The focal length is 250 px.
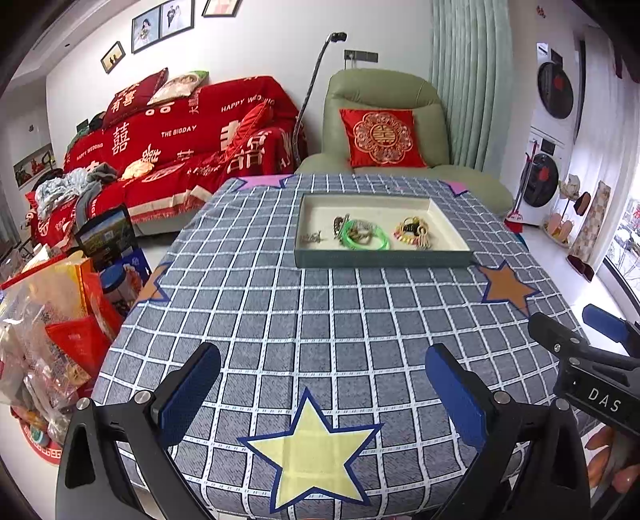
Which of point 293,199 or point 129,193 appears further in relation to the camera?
point 129,193

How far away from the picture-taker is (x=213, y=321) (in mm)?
292

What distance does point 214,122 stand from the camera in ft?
4.428

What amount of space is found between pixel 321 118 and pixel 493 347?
1847 millimetres

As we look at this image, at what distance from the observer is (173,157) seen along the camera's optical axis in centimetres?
140.5

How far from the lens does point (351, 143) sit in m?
1.141

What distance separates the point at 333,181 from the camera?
0.647m

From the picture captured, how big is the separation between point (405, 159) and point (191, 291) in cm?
115.6

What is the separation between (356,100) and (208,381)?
5.029ft

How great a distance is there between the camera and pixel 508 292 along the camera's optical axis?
0.323 meters

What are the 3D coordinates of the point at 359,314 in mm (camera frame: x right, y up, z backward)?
(45, -51, -303)

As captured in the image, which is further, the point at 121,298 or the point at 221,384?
the point at 121,298

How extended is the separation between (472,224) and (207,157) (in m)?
1.435

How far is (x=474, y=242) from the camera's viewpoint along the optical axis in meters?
0.431

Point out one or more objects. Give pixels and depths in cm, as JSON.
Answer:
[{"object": "counter", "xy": [279, 320], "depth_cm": 29.6}]

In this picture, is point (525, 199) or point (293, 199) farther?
point (525, 199)

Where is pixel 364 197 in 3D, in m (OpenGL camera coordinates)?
(0.088, 0.164, -0.506)

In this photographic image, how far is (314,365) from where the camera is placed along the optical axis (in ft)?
0.821
